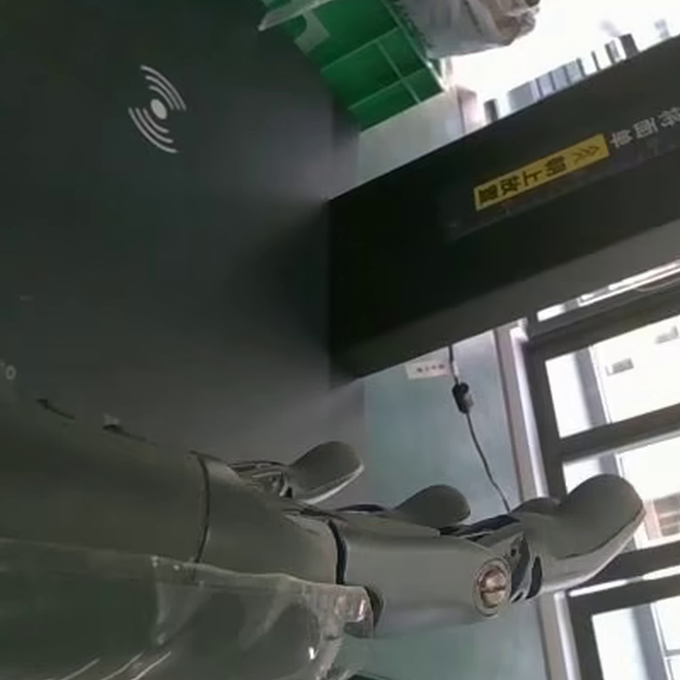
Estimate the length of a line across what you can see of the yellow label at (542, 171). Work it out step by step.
Real size ≈ 9.1 cm
Edge pixels: (475, 200), (607, 144)
Apparent size = √((607 − 475)² + (200 − 144)²) = 143 px
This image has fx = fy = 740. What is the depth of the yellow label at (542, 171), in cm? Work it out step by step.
Distance from the camera = focal length × real size / apparent size = 740 × 9.1 / 143 = 47.1 cm
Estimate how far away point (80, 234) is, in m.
0.325
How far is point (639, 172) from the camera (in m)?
0.433
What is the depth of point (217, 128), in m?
0.462
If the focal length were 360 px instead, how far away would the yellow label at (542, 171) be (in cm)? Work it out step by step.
Distance from the camera = focal length × real size / apparent size = 360 × 9.1 / 143 = 22.9 cm
